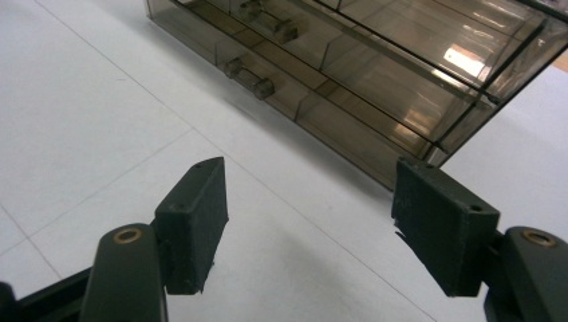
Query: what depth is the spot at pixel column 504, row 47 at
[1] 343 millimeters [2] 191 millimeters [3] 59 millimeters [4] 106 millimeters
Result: 4
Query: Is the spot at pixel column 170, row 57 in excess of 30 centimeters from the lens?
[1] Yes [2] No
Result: 2
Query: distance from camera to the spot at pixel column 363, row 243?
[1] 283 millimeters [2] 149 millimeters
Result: 2
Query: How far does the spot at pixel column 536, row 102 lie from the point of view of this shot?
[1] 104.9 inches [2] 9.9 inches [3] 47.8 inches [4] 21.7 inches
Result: 2
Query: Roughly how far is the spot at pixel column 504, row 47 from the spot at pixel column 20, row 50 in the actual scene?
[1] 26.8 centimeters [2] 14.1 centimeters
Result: 1
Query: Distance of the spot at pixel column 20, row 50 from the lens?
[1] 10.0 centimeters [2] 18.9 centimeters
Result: 2
